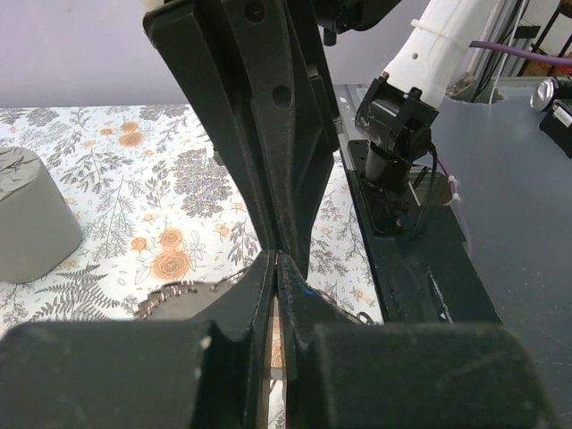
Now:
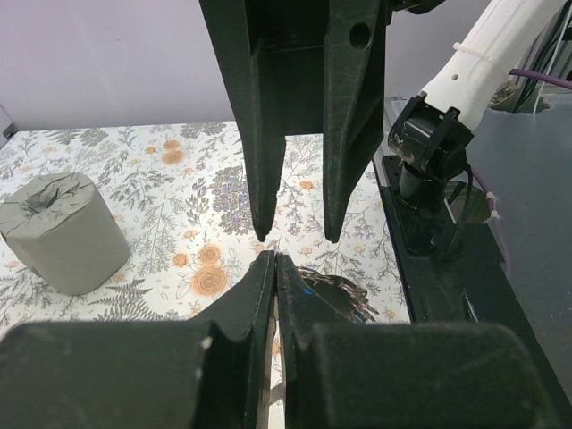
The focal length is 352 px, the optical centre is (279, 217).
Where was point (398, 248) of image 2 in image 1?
[364, 230]
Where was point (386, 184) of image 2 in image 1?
[352, 168]
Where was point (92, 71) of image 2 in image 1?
[39, 44]
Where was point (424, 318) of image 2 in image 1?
[391, 297]
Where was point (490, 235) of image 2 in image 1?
[452, 216]
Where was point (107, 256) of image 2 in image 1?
[57, 240]
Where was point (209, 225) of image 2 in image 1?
[171, 208]
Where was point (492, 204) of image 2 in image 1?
[454, 187]
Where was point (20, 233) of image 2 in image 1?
out of view
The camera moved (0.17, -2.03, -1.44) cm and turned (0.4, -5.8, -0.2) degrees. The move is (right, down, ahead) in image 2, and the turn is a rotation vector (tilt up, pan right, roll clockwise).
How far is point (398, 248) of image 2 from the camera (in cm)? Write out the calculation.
Match in image 1: (364, 230)
Lens distortion: small
Without the rotation = (364, 230) rotated by (-0.4, 5.8, 0.2) degrees = (403, 233)
Shift in y = 233 − 248 = -15 px
Pixels from centre = 233 − 217 = 16 px
Depth = (focal length × move down − pixels from centre × move ahead) / shift = (352 × (-2.03) − 16 × (-1.44)) / (-15) = (-714.56 − (-23.04)) / (-15) = -691.52 / (-15) = 46.1 cm
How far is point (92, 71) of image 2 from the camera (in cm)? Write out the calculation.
Match in image 1: (39, 44)
Lens distortion: small
Without the rotation = (39, 44) rotated by (-0.4, 5.8, 0.2) degrees = (89, 57)
Shift in y = 57 − 71 = -14 px
Pixels from centre = 57 − 217 = -160 px
Depth = (focal length × move down − pixels from centre × move ahead) / shift = (352 × (-2.03) − (-160) × (-1.44)) / (-14) = (-714.56 − 230.4) / (-14) = -944.96 / (-14) = 67.5 cm
